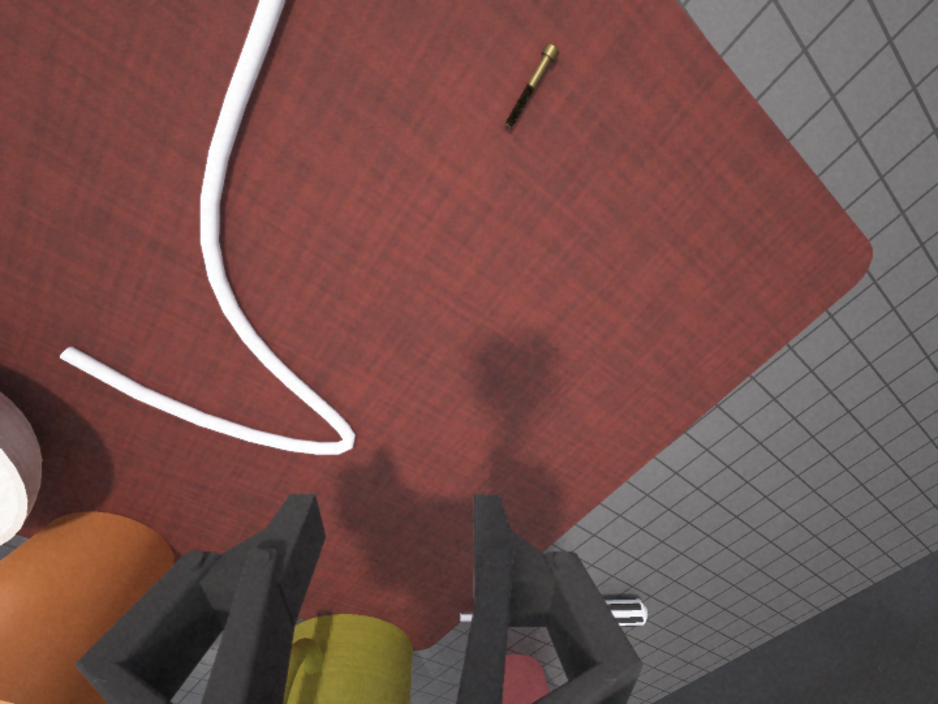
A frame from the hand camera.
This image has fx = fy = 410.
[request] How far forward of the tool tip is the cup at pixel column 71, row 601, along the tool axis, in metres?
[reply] Still 0.014 metres.
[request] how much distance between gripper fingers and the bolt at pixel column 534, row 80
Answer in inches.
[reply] Distance is 5.3 inches.
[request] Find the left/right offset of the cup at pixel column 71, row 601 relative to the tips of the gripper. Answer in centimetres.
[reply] About 13.6 centimetres to the left.
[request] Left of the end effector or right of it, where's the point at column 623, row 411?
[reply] Going by the photo, right.
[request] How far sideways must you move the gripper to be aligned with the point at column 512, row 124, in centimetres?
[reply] Around 3.4 centimetres to the right.
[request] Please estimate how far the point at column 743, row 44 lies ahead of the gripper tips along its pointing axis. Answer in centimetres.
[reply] 7.9 centimetres along the approach axis.
